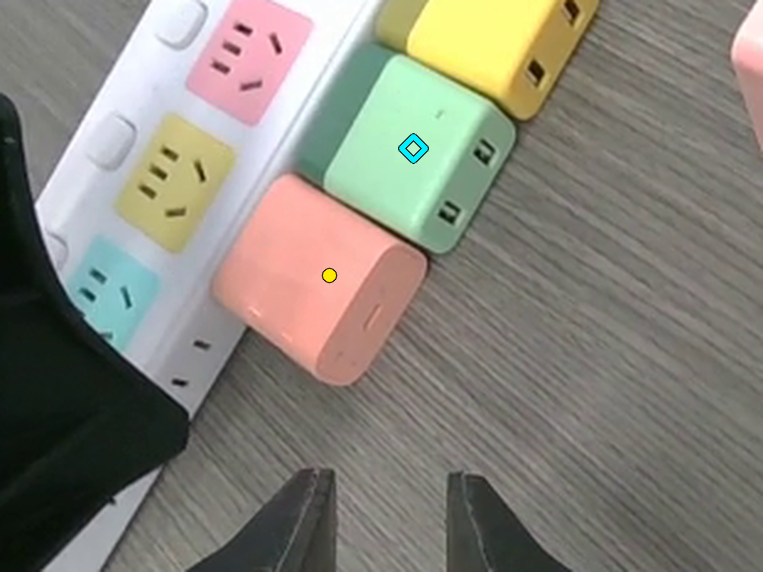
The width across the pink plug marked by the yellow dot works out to 4.8 centimetres.
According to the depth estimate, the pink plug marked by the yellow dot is 24.8 centimetres from the camera.
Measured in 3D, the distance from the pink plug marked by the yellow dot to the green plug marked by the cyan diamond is 3.9 centimetres.
